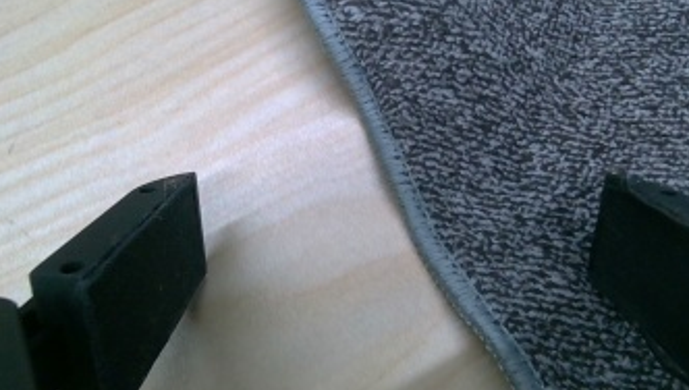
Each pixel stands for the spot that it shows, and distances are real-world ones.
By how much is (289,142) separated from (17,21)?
90mm

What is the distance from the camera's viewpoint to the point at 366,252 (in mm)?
103

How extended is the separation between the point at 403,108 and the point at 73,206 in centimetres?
8.2

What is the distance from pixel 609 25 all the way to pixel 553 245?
0.212 feet

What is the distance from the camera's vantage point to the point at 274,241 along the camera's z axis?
10.5cm

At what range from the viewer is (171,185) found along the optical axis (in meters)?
0.084

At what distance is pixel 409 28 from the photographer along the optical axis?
10.5 centimetres

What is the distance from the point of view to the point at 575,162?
9.7cm

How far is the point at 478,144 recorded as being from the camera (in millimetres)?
98

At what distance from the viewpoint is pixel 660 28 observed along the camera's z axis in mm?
113

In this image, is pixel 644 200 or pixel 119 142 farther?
pixel 119 142

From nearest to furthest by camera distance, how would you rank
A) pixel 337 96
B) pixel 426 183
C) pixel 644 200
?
1. pixel 644 200
2. pixel 426 183
3. pixel 337 96

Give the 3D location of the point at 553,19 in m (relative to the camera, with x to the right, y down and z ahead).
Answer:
(0.054, -0.045, 0.112)

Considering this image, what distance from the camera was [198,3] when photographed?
0.129m

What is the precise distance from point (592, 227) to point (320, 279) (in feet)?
0.192

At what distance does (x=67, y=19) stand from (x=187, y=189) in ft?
0.275

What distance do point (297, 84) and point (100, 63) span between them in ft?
0.181

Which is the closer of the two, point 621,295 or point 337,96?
point 621,295

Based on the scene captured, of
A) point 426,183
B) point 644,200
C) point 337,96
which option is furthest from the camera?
point 337,96

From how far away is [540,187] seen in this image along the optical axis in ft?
0.311

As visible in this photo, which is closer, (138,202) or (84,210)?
(138,202)

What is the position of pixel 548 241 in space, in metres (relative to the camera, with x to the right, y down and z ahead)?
(0.042, 0.009, 0.091)

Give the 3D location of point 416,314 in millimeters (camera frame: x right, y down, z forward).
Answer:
(15, 26, 98)
